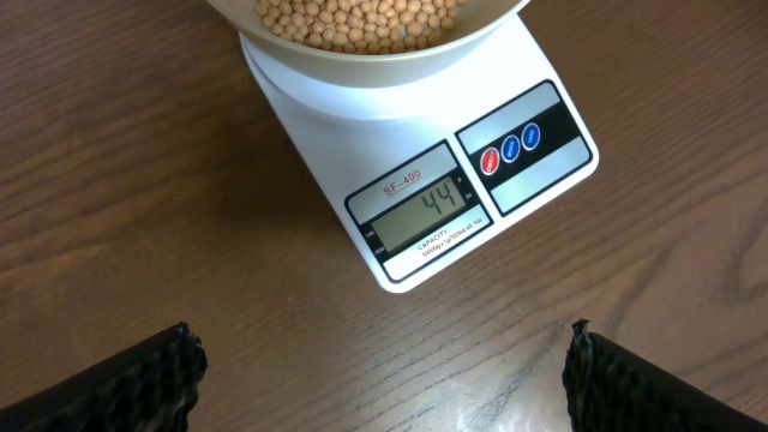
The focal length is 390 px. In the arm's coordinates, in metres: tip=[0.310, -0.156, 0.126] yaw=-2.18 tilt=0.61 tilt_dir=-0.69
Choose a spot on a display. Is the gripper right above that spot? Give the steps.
Display: at (427, 210)
Going straight down, the gripper lands at: (372, 308)
Error right in the image ≈ 0.029 m
Error up in the image ≈ 0.054 m
Image right, in the arm's axes = (cos(yaw), sin(yaw)) = (cos(-2.18), sin(-2.18)) = (-0.572, -0.820)
Image up, in the arm's axes = (-sin(yaw), cos(yaw)) = (0.820, -0.572)
Move = error right × image right + error up × image up = 0.029 × (-0.572, -0.820) + 0.054 × (0.820, -0.572) = (0.028, -0.055) m
Goal = tip + move = (0.310, -0.156) + (0.028, -0.055) = (0.338, -0.211) m
Length of the move = √(0.028² + (-0.055)²) = 0.062 m
Lined up (within 0.02 m)? 0.062 ≥ 0.02, so no
